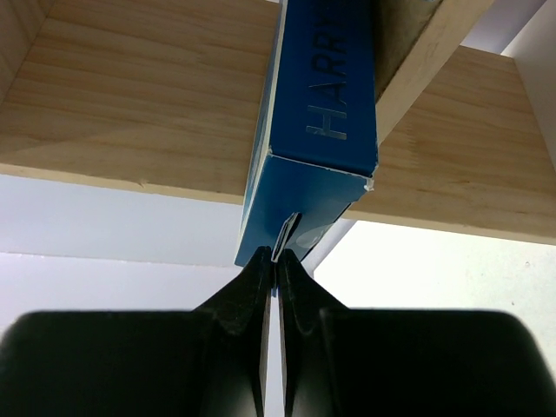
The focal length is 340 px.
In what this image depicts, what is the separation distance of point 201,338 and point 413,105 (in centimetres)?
29.1

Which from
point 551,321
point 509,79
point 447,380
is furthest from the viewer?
point 509,79

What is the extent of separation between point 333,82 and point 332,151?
3.1 centimetres

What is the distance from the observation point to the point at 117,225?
719 millimetres

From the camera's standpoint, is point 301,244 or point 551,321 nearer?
point 301,244

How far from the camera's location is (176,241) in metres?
0.790

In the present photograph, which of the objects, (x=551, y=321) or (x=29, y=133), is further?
(x=551, y=321)

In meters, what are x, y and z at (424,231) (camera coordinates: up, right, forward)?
(-0.032, 0.196, 0.452)

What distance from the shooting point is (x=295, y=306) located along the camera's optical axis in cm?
8.3

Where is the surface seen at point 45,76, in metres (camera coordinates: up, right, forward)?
(0.086, -0.152, 0.222)

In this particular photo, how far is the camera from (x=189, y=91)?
0.242 metres

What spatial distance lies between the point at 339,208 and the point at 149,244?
74.6 cm

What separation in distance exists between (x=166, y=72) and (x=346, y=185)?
0.619 feet

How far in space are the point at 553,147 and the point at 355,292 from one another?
0.422m

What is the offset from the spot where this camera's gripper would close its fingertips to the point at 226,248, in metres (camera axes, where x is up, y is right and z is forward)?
(-0.082, -0.118, 0.681)

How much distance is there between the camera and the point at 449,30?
0.107 m

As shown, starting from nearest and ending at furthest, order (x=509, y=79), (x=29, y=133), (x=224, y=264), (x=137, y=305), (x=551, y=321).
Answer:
1. (x=29, y=133)
2. (x=551, y=321)
3. (x=509, y=79)
4. (x=137, y=305)
5. (x=224, y=264)

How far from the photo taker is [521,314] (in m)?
0.296

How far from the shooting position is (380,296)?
54.5 centimetres

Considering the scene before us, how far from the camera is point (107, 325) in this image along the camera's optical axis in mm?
33

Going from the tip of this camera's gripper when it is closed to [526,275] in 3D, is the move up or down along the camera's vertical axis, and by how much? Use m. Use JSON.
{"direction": "down", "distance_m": 0.041}

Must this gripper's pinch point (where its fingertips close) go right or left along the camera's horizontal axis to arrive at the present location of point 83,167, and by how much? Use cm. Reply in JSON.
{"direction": "left", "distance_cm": 11.1}

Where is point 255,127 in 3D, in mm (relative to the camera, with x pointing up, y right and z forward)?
(56, -14, 240)

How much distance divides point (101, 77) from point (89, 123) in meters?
0.039

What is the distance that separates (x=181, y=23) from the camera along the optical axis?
0.269 meters

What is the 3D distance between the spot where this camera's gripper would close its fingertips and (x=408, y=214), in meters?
0.128
